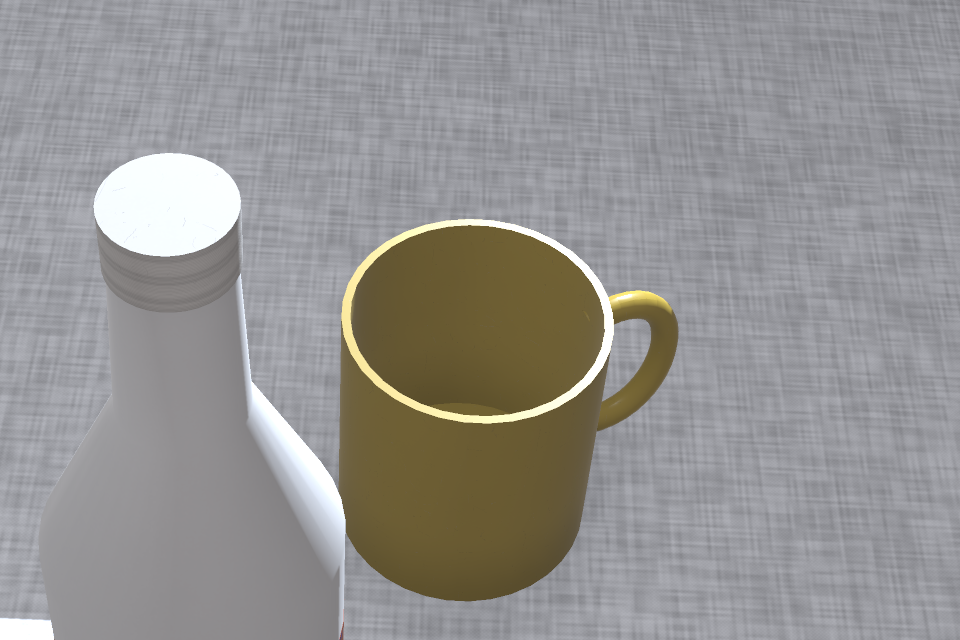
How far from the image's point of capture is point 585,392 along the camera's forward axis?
63.9 centimetres

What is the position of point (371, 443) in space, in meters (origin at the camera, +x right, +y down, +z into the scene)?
(-0.036, 0.041, 0.656)

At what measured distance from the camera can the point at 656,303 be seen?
2.254ft

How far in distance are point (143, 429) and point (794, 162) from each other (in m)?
0.487

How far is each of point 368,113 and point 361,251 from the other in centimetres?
8.4

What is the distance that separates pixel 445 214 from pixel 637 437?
13.9 centimetres

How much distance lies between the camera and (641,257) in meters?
0.819

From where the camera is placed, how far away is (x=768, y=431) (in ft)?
2.498

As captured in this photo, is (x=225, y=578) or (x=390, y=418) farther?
(x=390, y=418)

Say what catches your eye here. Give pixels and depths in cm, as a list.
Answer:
- mug [479,356]: 73.5 cm

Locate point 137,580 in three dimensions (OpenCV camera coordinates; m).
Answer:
(-0.080, 0.061, 0.455)

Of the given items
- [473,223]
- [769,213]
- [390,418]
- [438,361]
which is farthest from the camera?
[769,213]

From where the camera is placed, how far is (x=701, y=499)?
0.737m

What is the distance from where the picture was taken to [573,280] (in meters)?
0.679

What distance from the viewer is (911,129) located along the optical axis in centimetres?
88.3

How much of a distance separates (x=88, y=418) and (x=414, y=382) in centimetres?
12.5

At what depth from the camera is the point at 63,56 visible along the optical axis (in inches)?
34.63
